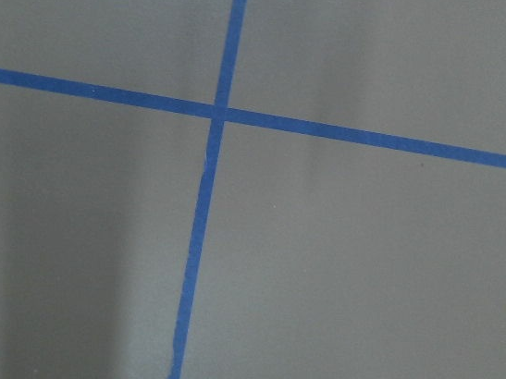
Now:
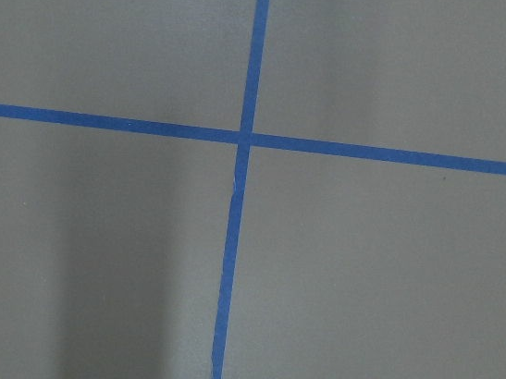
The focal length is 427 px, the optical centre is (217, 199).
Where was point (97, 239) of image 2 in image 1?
[53, 215]
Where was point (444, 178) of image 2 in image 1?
[422, 166]
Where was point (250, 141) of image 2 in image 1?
[224, 116]
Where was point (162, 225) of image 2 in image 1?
[125, 202]
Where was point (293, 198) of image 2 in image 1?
[267, 179]
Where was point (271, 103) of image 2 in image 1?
[249, 76]
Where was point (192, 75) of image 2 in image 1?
[165, 39]
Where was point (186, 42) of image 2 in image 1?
[159, 2]
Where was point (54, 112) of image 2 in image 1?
[8, 71]
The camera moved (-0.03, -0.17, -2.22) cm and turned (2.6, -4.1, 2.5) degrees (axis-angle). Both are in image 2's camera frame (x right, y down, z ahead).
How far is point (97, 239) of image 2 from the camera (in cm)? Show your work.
Same point in image 1: (53, 215)
Lens distortion: small
With the camera's turn undone = (53, 215) rotated by (-2.6, 4.1, -2.5) degrees = (88, 240)
Shift in x = 88 − 97 = -9 px, too small to triangulate
Estimated depth ≈ 34.6 cm
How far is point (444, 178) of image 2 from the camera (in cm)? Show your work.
Same point in image 1: (422, 166)
Lens distortion: small
With the camera's turn undone = (422, 166) rotated by (-2.6, 4.1, -2.5) degrees = (459, 175)
Shift in x = 459 − 444 = 15 px
Pixels from centre = 459 − 217 = 242 px
Depth = (focal length × move right − pixels from centre × move ahead) / shift = (427 × (-0.03) − 242 × (-2.22)) / 15 = (-12.81 − (-537.24)) / 15 = 524.43 / 15 = 35.0 cm
